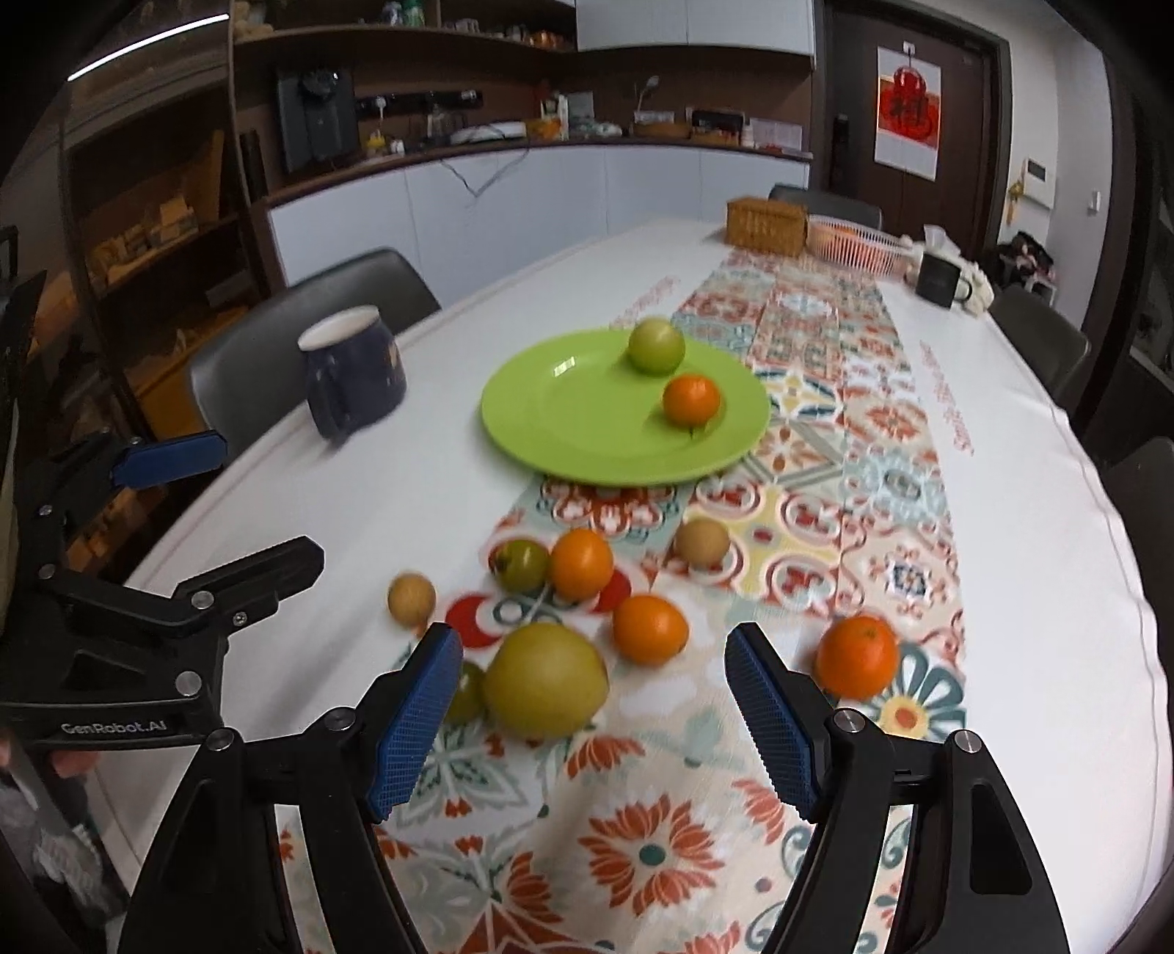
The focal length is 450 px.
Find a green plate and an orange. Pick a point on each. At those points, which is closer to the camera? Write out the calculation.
Green plate: pixel (569, 405), depth ~ 35.0 cm
Orange: pixel (650, 630), depth ~ 18.8 cm
Compare the depths: 18.8 < 35.0
Closer to the camera: orange
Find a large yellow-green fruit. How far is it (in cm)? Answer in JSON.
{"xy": [544, 687], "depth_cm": 15.5}
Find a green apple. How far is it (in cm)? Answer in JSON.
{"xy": [654, 343], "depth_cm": 35.4}
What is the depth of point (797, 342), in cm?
44.5
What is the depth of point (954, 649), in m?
0.187
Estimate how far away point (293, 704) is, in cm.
18.4
